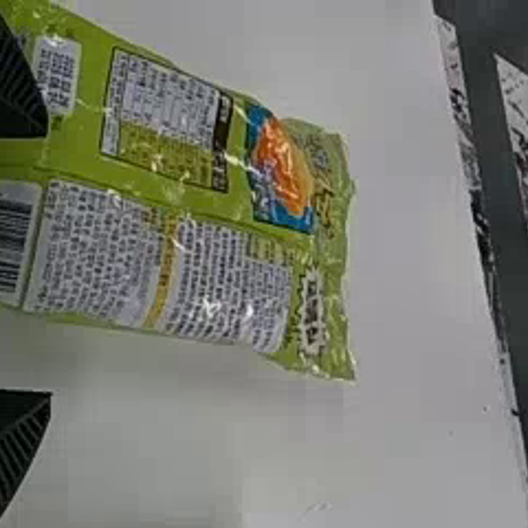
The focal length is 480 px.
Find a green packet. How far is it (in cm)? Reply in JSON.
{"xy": [150, 223], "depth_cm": 20.9}
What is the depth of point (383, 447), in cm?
31.7
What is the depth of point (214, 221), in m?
0.229
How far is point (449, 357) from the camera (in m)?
0.379
